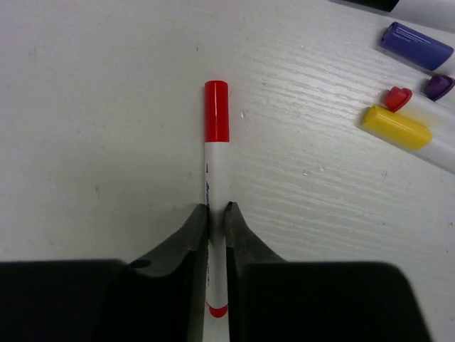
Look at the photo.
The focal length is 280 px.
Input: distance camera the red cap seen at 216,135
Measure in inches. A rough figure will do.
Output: 6 inches
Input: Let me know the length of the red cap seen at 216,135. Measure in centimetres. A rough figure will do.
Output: 3 centimetres
